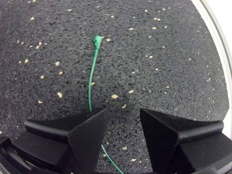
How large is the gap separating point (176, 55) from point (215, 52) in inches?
6.89

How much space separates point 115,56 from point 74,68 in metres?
0.05

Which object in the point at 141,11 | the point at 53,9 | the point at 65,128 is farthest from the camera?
the point at 141,11

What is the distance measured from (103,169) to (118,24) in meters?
0.19

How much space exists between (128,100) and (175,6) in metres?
0.21

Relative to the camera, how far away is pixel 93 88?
114 mm

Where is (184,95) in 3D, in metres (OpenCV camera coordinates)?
(0.106, 0.015, 0.147)

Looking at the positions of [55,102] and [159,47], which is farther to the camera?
[159,47]

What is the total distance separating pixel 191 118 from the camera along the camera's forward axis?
15.2cm

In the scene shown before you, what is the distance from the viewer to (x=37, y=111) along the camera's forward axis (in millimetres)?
96

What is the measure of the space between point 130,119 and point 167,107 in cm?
5.6

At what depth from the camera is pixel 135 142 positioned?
12.5cm

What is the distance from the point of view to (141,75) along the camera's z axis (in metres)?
0.13

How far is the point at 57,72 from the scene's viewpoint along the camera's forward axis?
10.4cm

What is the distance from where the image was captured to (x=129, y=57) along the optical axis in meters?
0.12

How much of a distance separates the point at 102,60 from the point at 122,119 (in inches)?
2.73

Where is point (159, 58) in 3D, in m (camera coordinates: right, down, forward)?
(0.058, -0.038, 0.136)

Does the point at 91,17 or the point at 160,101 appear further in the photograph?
the point at 160,101

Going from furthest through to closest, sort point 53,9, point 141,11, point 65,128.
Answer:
point 141,11, point 53,9, point 65,128

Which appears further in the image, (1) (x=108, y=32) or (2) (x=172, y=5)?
(2) (x=172, y=5)

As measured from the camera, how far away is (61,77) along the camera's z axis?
4.14 inches

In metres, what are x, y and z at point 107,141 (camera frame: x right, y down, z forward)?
(-0.011, 0.063, 0.116)

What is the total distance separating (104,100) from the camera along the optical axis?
0.12 metres
